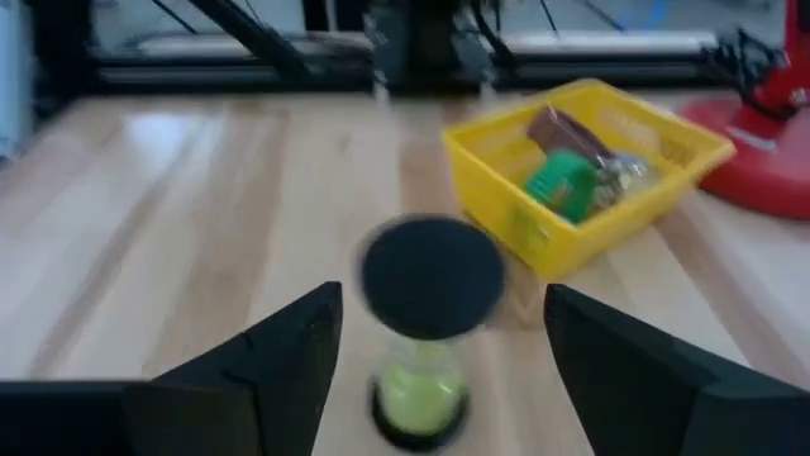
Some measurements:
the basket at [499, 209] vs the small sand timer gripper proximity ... The small sand timer.
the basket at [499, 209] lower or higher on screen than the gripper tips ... Higher.
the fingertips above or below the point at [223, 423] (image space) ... Above.
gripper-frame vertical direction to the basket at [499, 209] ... Down.
